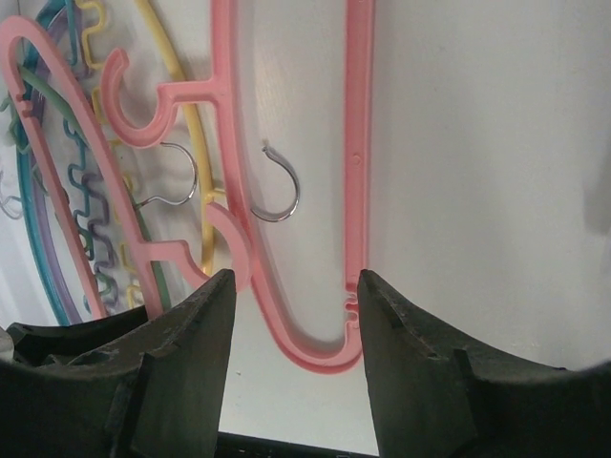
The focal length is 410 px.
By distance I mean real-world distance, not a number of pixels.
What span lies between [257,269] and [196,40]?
17.5 cm

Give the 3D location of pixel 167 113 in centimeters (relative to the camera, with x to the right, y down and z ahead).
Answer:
(-10.5, -8.8, 31.2)

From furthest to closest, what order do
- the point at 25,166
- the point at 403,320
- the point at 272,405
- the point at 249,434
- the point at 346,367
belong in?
the point at 25,166, the point at 249,434, the point at 272,405, the point at 346,367, the point at 403,320

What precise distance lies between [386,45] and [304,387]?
0.266 m

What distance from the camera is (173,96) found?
0.990 feet

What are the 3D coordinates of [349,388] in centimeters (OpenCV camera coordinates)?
(3.4, 12.4, 31.9)

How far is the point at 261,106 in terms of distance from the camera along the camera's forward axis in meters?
0.287

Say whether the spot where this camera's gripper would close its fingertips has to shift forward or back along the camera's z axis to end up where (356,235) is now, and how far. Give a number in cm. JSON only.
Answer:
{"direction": "forward", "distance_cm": 12.5}

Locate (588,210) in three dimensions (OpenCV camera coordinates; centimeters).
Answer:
(14.5, -1.0, 21.0)

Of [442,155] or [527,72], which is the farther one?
[442,155]

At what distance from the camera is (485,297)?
24.9 cm

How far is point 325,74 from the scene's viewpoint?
258 millimetres

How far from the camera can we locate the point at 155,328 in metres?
0.092

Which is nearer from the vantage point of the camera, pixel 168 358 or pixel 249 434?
pixel 168 358

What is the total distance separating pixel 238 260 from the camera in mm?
314

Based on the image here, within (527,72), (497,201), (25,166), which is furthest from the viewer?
(25,166)

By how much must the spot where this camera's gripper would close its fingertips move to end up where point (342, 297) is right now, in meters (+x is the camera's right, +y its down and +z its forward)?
(0.030, 0.032, 0.149)

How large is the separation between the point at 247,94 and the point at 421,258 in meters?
0.163

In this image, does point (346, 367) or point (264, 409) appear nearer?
point (346, 367)

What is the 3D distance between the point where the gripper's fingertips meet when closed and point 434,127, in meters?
0.138

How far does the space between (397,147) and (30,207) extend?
420 millimetres

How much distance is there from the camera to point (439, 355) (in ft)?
0.245

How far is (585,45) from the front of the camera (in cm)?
19.3

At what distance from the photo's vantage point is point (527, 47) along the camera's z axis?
0.668 feet

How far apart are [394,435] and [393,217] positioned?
0.180 meters

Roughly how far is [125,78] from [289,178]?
174mm

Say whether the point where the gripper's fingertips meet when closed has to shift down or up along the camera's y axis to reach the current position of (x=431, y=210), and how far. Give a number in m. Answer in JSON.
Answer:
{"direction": "up", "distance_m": 0.028}
